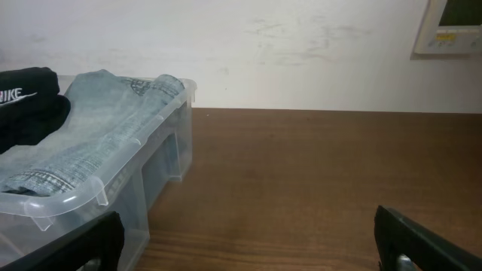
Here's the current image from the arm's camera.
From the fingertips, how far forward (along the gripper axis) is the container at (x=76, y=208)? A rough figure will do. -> 6 centimeters
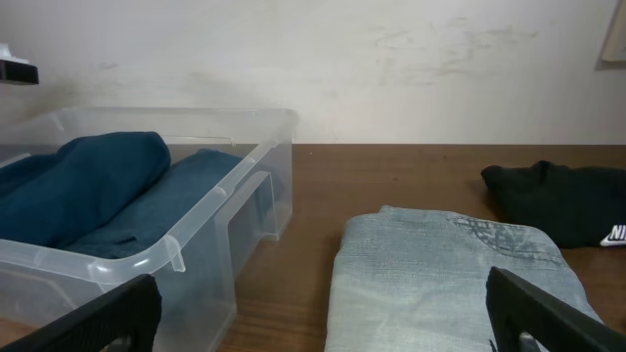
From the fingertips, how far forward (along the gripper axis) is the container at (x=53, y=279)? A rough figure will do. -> 8 centimeters
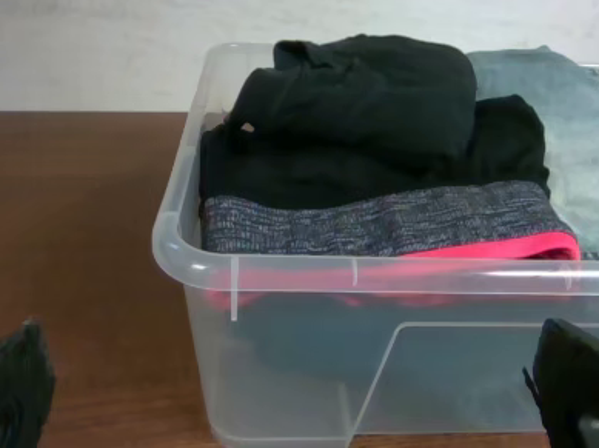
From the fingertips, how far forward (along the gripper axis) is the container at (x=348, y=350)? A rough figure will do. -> 9 centimeters
